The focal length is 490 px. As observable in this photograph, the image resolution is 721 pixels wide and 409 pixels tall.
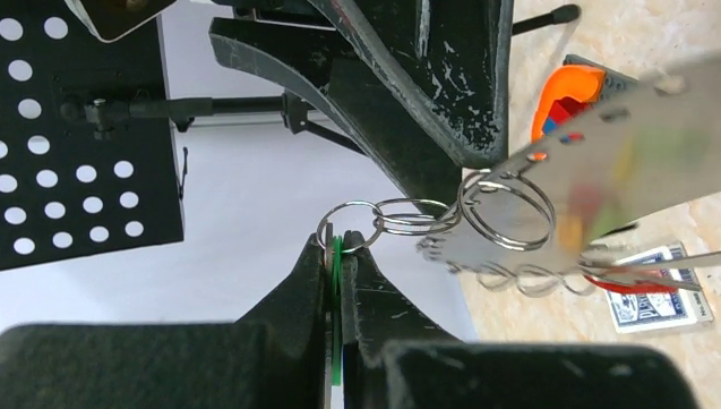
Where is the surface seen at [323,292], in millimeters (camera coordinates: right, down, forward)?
(-8, 18, 100)

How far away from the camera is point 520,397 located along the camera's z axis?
0.032 m

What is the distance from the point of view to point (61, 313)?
0.738m

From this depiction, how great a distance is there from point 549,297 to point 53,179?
61.6 centimetres

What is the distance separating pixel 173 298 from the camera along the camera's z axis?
0.783m

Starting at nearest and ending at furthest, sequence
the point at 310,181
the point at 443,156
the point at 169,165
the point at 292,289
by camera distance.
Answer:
the point at 292,289, the point at 443,156, the point at 169,165, the point at 310,181

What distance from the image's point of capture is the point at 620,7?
464mm

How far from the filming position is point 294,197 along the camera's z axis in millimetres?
921

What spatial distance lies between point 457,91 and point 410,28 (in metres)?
0.024

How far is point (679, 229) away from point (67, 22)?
63.0 cm

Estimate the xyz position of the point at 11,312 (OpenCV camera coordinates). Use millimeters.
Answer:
(-534, 165, 726)

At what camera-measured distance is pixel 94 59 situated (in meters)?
0.522

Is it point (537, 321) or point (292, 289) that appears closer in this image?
point (292, 289)

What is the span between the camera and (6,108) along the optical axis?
512mm

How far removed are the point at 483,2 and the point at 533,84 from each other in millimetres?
495

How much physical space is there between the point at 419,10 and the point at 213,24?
0.088 metres

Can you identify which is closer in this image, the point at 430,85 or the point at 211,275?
the point at 430,85

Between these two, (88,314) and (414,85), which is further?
(88,314)

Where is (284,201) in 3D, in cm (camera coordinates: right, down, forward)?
(-14.3, -0.7, 91.2)

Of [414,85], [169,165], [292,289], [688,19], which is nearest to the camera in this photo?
[292,289]

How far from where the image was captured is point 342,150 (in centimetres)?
99.8

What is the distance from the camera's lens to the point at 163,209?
2.085 ft

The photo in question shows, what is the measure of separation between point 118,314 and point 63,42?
432 millimetres
